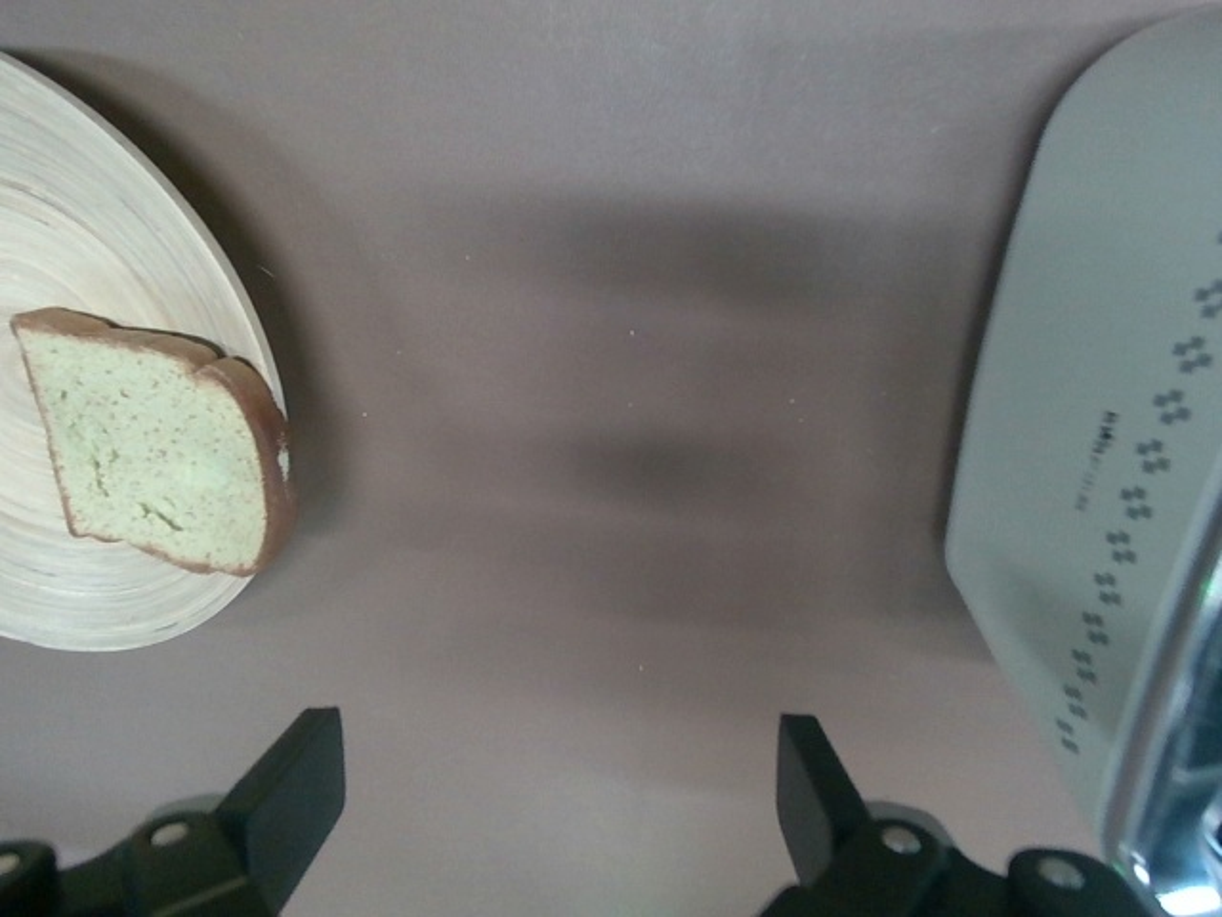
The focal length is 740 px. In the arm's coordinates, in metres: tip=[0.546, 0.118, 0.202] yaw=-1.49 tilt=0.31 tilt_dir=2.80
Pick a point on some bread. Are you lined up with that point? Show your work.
Bread: pixel (167, 434)
Spot straight below the gripper: (642, 420)
Offset right in the picture ≈ -0.213 m
Offset up in the picture ≈ 0.003 m
Picture right, in the arm's axes = (cos(yaw), sin(yaw)) = (cos(-1.49), sin(-1.49)) = (0.081, -0.997)
Picture up, in the arm's axes = (-sin(yaw), cos(yaw)) = (0.997, 0.081)
Move = offset right × picture right + offset up × picture up = -0.213 × (0.081, -0.997) + 0.003 × (0.997, 0.081) = (-0.014, 0.213) m
Target = tip + move = (0.546, 0.118) + (-0.014, 0.213) = (0.532, 0.331) m
Length of the move = √((-0.014)² + 0.213²) = 0.213 m
Lined up (within 0.02 m)? 0.213 ≥ 0.02, so no
